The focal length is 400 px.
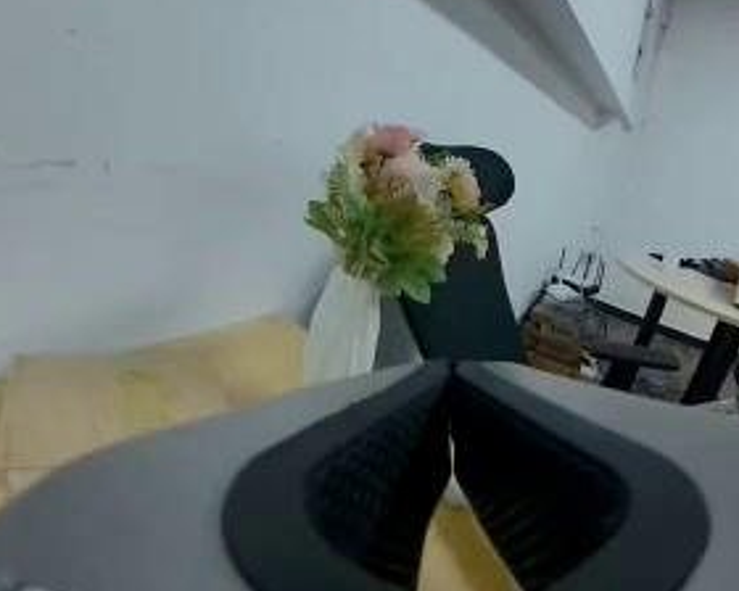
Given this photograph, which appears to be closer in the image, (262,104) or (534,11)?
(262,104)

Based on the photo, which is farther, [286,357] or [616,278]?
[616,278]

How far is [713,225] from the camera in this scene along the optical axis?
241.2 cm

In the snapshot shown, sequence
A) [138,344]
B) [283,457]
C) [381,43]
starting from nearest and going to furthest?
[283,457] < [138,344] < [381,43]

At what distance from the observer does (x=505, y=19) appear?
0.809 metres

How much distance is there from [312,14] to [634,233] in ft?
10.714

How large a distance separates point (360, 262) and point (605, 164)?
2977 mm

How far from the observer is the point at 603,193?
9.142 feet

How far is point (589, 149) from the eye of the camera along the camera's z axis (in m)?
2.068

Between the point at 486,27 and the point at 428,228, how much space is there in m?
0.736

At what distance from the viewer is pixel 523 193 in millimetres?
1431

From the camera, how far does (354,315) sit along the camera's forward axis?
1.326 feet

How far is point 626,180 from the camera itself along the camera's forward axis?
9.004ft

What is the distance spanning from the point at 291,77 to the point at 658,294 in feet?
6.584

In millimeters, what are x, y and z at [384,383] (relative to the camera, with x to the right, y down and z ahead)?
(3, 23, 108)

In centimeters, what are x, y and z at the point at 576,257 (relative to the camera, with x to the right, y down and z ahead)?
(144.2, -21.2, 257.0)

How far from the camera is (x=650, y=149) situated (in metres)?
2.559

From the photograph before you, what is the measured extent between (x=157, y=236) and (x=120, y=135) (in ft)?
0.439

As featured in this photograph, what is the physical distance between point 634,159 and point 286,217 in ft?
10.481

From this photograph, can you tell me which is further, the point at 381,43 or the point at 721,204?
the point at 721,204

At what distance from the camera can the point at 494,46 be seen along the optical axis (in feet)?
2.736

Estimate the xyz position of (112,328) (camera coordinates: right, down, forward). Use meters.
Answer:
(-0.327, 0.056, 0.500)

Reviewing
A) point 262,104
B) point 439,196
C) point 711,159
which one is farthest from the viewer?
point 711,159
